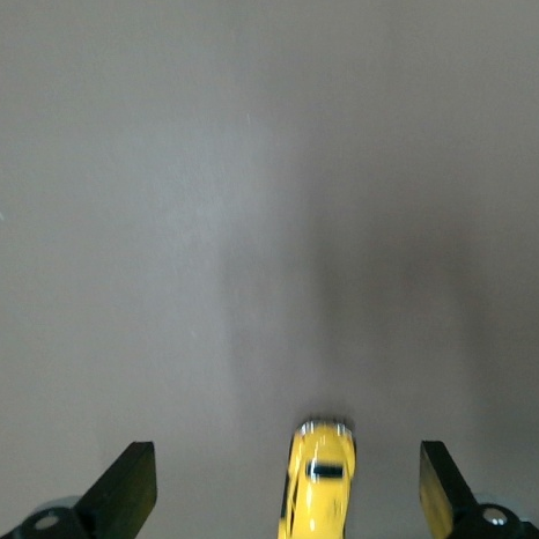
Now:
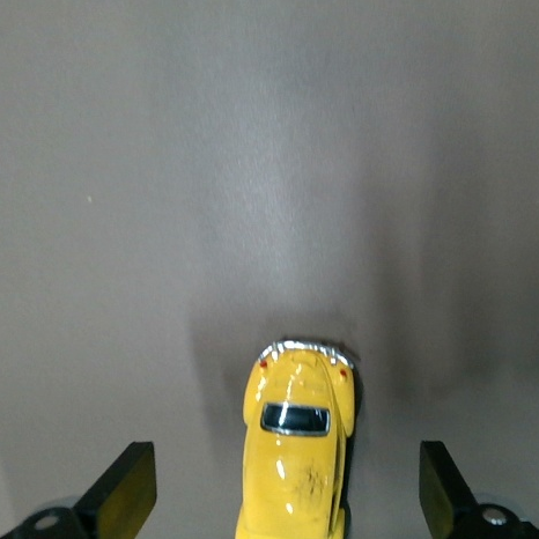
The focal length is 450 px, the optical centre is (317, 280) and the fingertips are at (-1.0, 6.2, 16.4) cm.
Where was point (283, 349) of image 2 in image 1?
[313, 425]
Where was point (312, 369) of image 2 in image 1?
[332, 437]
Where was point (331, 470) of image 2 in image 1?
[345, 497]
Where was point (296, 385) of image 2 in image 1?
[321, 447]
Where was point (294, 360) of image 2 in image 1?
[320, 432]
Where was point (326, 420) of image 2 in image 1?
[342, 470]
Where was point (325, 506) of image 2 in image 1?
[340, 524]
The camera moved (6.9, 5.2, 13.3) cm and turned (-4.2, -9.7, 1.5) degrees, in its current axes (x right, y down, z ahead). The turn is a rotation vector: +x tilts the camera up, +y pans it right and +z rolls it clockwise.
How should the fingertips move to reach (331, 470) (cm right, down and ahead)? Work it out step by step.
In image 1: (345, 497)
Lens distortion: small
With the camera's turn undone = (345, 497) rotated by (4.2, 9.7, -1.5) degrees = (426, 461)
Disparity in x = 426 - 331 = 95 px
Pixels from centre = 426 - 317 = 109 px
Depth = (focal length * move right - pixels from centre * move ahead) / disparity = (450 * 6.9 - 109 * 13.3) / 95 = (3105 - 1449.7) / 95 = 1655.3 / 95 = 17.4 cm
Right of the camera = (x - centre x) * depth / focal length = (331 - 317) * 17.4 / 450 = 0.5 cm
Down from the camera = (y - centre y) * depth / focal length = (470 - 280) * 17.4 / 450 = 7.3 cm
Offset = (right, down, depth) - fingertips = (0.5, 7.3, 17.4) - (-1.0, 6.2, 16.4) = (1.5, 1.1, 1.0) cm
Is that point where the fingertips would close? maybe
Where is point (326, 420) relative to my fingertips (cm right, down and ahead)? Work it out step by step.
In image 1: (342, 470)
Lens distortion: small
With the camera's turn undone = (342, 470) rotated by (4.2, 9.7, -1.5) degrees = (423, 435)
Disparity in x = 423 - 326 = 97 px
Pixels from centre = 423 - 317 = 106 px
Depth = (focal length * move right - pixels from centre * move ahead) / disparity = (450 * 6.9 - 106 * 13.3) / 97 = (3105 - 1409.8) / 97 = 1695.2 / 97 = 17.5 cm
Right of the camera = (x - centre x) * depth / focal length = (326 - 317) * 17.5 / 450 = 0.3 cm
Down from the camera = (y - centre y) * depth / focal length = (420 - 280) * 17.5 / 450 = 5.4 cm
Offset = (right, down, depth) - fingertips = (0.3, 5.4, 17.5) - (-1.0, 6.2, 16.4) = (1.3, -0.8, 1.1) cm
Is that point where the fingertips would close? maybe
